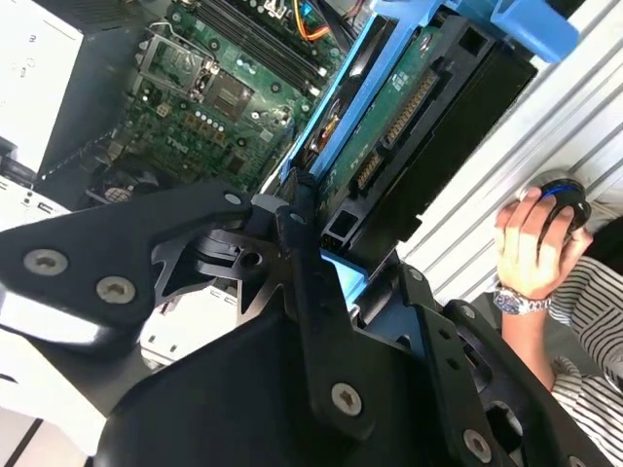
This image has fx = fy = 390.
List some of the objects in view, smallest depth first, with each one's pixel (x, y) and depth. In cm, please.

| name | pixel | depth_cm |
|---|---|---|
| green computer motherboard | [223, 89] | 41.6 |
| silver wristwatch | [510, 302] | 54.3 |

